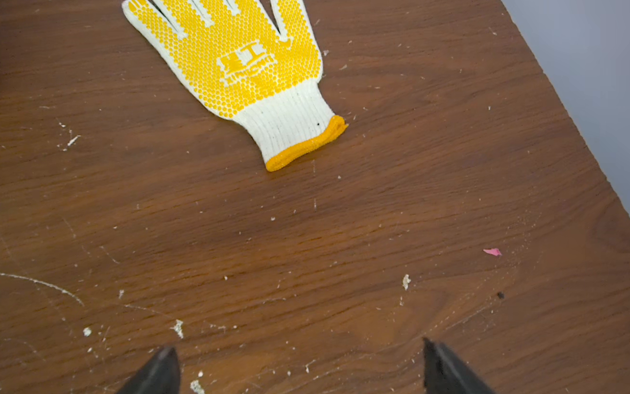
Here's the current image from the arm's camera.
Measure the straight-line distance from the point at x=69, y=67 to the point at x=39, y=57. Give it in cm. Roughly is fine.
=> 3 centimetres
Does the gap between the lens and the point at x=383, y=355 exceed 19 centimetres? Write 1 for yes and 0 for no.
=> 1
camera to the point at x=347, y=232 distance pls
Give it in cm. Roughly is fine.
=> 26 centimetres
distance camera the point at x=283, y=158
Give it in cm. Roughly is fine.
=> 25 centimetres
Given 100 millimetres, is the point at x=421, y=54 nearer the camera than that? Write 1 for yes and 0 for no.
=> 0
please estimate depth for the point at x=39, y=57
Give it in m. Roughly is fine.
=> 0.25 metres
